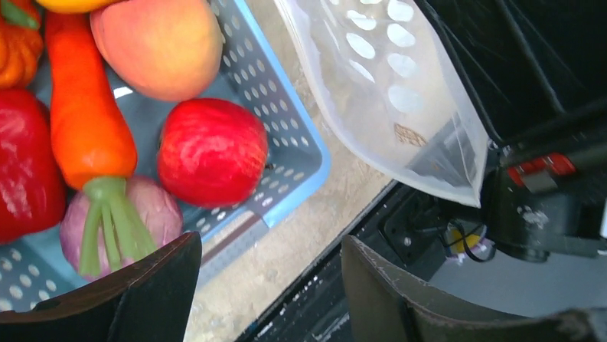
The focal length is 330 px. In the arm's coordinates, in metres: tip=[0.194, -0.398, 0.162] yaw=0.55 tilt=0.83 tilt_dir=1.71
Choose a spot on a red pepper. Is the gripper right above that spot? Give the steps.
Red pepper: pixel (11, 182)
Where the gripper would land: (223, 208)
Offset right in the picture ≈ -0.117 m
Offset up in the picture ≈ 0.023 m
Picture right, in the arm's axes = (cos(yaw), sin(yaw)) = (cos(0.55), sin(0.55)) = (0.853, 0.523)
Picture up, in the arm's axes = (-sin(yaw), cos(yaw)) = (-0.523, 0.853)
Move = offset right × picture right + offset up × picture up = -0.117 × (0.853, 0.523) + 0.023 × (-0.523, 0.853) = (-0.112, -0.042) m
New position = tip + move = (0.194, -0.398) + (-0.112, -0.042) = (0.082, -0.440) m
Distance to move = √((-0.112)² + (-0.042)²) = 0.120 m
Lined up (within 0.02 m)? 0.120 ≥ 0.02, so no
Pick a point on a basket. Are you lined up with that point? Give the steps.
Basket: pixel (19, 274)
Where the gripper would land: (223, 208)
Offset right in the picture ≈ -0.124 m
Offset up in the picture ≈ -0.036 m
Picture right, in the arm's axes = (cos(yaw), sin(yaw)) = (cos(0.55), sin(0.55)) = (0.853, 0.523)
Picture up, in the arm's axes = (-sin(yaw), cos(yaw)) = (-0.523, 0.853)
Move = offset right × picture right + offset up × picture up = -0.124 × (0.853, 0.523) + (-0.036) × (-0.523, 0.853) = (-0.087, -0.096) m
New position = tip + move = (0.194, -0.398) + (-0.087, -0.096) = (0.107, -0.494) m
Distance to move = √((-0.087)² + (-0.096)²) = 0.130 m
Lined up (within 0.02 m)? 0.130 ≥ 0.02, so no
